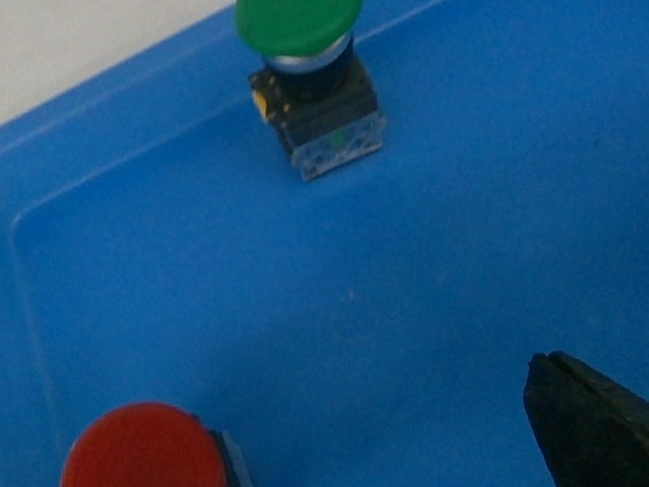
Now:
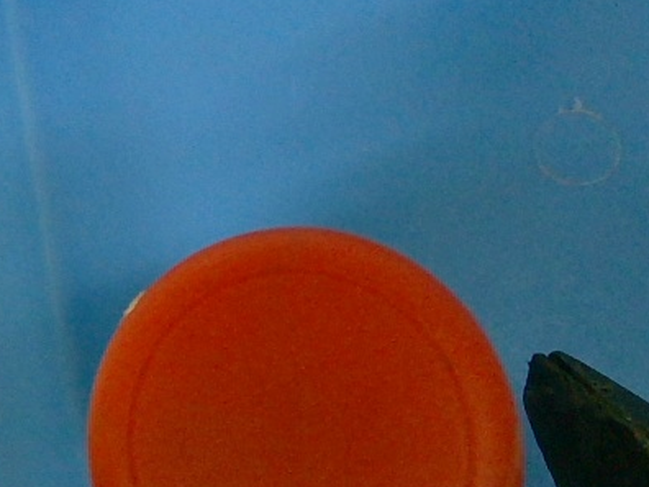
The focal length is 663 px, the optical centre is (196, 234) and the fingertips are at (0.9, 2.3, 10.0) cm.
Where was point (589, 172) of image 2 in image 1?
[363, 332]
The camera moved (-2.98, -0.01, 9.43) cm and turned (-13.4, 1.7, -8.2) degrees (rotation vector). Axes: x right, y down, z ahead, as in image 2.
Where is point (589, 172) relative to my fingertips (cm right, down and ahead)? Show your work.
In image 1: (363, 332)
Lens distortion: small
Corrected for the turn = (363, 332) rotated by (13.4, -1.7, 8.2) degrees = (336, 198)
Shift in x = 336 - 589 = -253 px
Pixels from centre = 336 - 196 = 140 px
Depth = (focal length × move right - pixels from centre × move ahead) / shift = (663 × (-2.98) - 140 × 9.43) / (-253) = (-1975.74 - 1320.2) / (-253) = -3295.94 / (-253) = 13.0 cm
Right of the camera = (x - centre x) × depth / focal length = (589 - 196) × 13.0 / 663 = 7.7 cm
Down from the camera = (y - centre y) × depth / focal length = (172 - 234) × 13.0 / 663 = -1.2 cm
From the fingertips = (right, down, depth) - fingertips = (7.7, -1.2, 13.0) - (0.9, 2.3, 10.0) = (6.8, -3.5, 3.0) cm
Is that point where the fingertips would close? no
